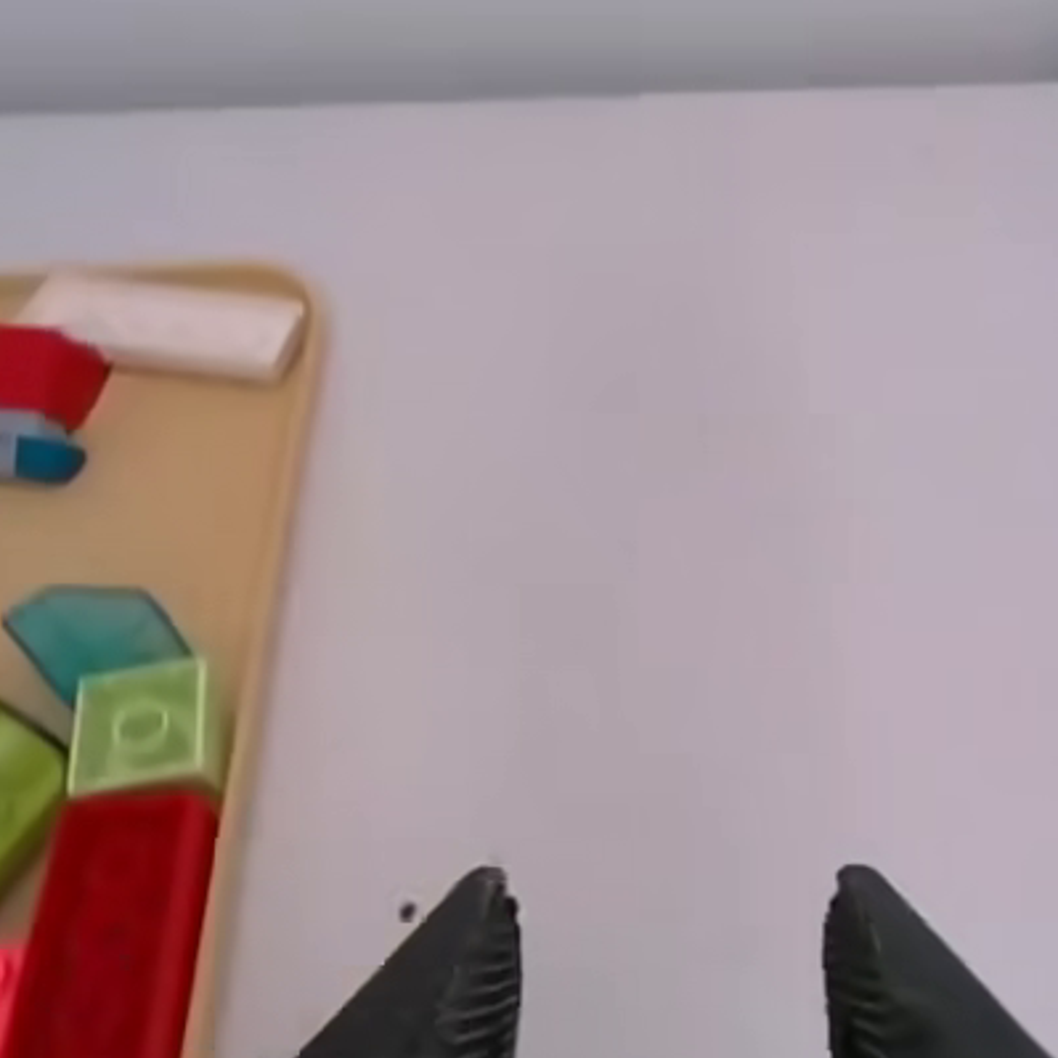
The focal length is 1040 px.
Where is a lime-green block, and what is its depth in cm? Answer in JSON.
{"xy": [144, 730], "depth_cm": 25.6}
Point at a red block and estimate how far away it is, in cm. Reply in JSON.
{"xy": [112, 947], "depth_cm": 22.6}
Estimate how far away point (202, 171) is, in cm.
43.0
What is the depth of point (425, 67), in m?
0.478
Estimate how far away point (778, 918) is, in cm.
25.4
